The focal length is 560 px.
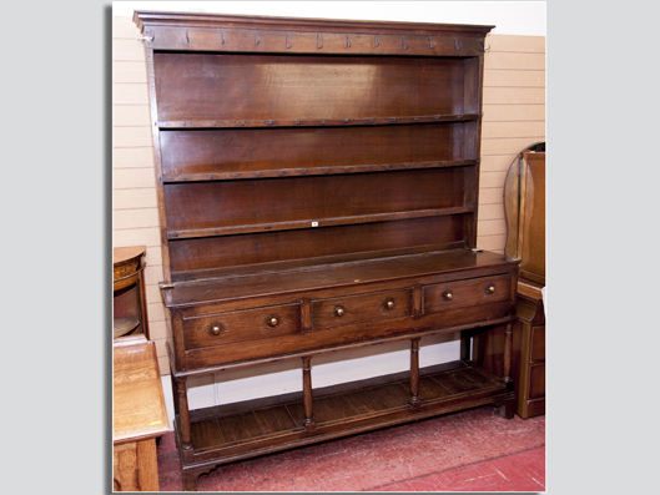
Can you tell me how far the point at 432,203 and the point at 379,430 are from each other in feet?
4.56

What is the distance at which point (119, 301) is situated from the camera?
311 centimetres

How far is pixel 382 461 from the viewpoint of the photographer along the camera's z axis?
2929 millimetres

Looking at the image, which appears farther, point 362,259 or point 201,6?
point 362,259

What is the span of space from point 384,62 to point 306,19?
2.00 feet

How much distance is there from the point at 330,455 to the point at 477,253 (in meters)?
1.45

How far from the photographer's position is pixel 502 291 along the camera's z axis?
3.18 metres

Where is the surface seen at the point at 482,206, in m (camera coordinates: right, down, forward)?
(1.01, -0.27, 3.73)

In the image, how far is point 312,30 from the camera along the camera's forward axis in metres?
2.84

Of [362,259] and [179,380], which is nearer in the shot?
[179,380]

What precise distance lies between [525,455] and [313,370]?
130cm

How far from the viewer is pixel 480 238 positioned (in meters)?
3.78

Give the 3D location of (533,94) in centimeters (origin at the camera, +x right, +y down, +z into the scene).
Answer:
(133, -100, 366)

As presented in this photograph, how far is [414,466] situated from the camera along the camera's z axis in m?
2.88

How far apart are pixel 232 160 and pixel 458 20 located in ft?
5.11

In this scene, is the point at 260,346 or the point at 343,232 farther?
the point at 343,232

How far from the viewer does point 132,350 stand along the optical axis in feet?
8.78

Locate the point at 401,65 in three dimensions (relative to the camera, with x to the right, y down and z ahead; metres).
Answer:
(0.41, -1.05, 3.23)

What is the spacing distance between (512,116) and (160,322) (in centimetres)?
255

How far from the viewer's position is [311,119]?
2960mm

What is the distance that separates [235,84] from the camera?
292 cm
